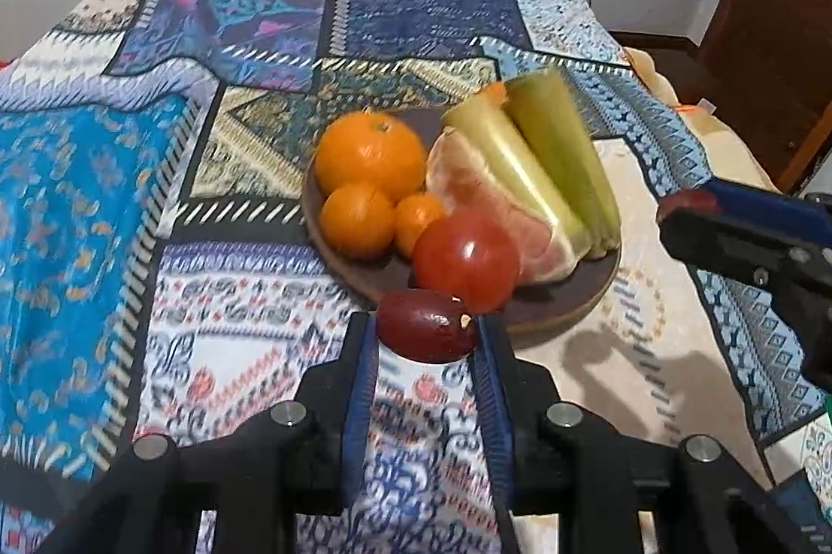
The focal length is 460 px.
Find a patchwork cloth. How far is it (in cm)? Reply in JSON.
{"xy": [36, 205], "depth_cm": 19.6}
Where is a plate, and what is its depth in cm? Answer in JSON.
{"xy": [567, 306], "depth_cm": 22.9}
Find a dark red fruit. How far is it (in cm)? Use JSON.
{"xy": [425, 325], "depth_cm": 11.6}
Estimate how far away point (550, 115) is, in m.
0.249
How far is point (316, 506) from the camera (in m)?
0.066
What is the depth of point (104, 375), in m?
0.173
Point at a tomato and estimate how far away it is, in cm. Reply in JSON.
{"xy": [465, 260], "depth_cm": 19.7}
